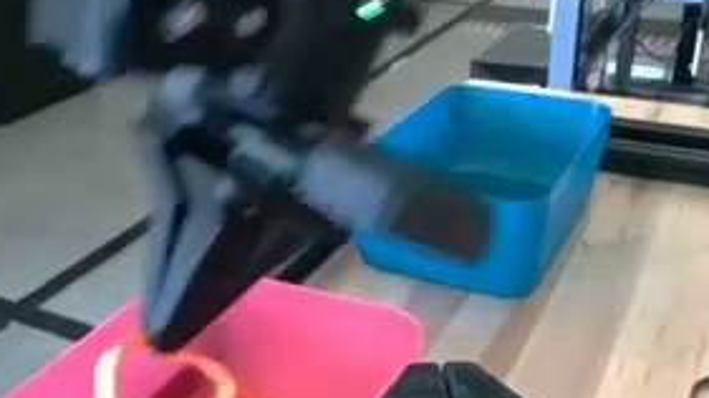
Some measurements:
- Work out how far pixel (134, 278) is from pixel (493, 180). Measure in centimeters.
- about 173 centimeters
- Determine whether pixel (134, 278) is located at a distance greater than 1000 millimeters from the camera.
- yes
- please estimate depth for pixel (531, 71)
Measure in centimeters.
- about 216 centimeters
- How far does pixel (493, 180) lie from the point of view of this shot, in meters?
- about 0.62 meters
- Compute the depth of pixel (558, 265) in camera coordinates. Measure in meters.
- about 0.50 meters
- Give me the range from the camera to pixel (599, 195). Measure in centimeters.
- about 59 centimeters
